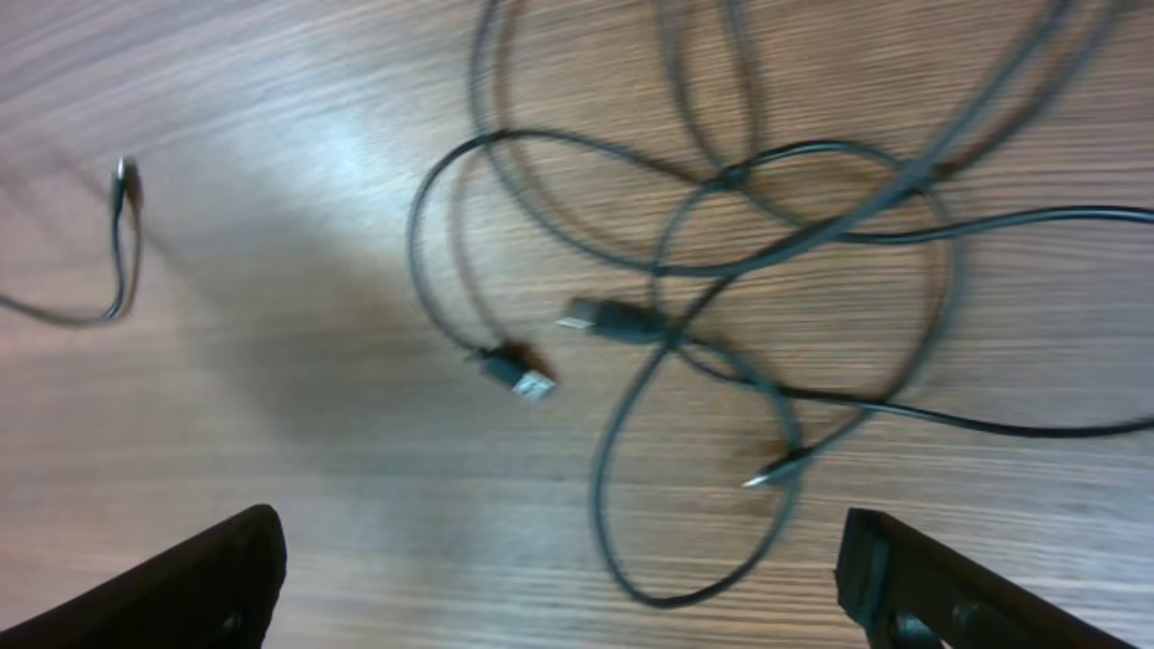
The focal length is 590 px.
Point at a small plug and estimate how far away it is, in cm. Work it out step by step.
Position in the image: (619, 321)
Edges: (566, 308), (663, 331)
Apparent size = √((663 − 566)² + (331 − 308)²) = 100 px
Physical size ≈ 4.2 cm
Distance = focal length × physical size ÷ apparent size = 590 × 4.2 ÷ 100 = 24.8 cm
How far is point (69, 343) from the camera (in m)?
0.350
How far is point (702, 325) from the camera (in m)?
0.239
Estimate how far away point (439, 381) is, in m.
0.281
